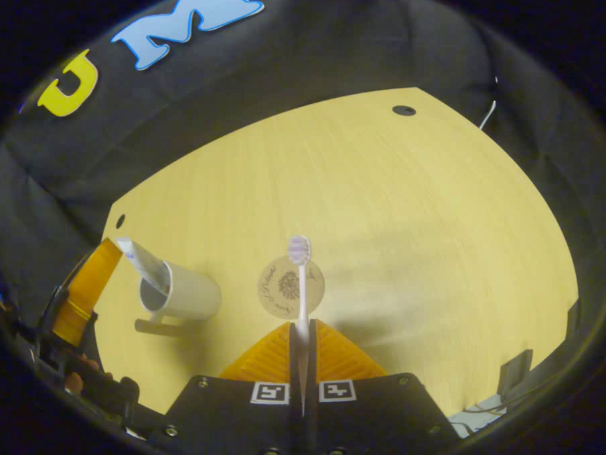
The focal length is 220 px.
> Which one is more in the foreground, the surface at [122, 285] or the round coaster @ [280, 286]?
round coaster @ [280, 286]
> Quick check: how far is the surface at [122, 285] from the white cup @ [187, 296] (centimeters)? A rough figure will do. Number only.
35
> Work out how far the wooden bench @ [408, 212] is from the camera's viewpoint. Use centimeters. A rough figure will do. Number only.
30
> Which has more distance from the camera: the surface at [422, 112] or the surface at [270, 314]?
surface at [422, 112]
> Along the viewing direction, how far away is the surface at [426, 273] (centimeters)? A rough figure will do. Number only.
24
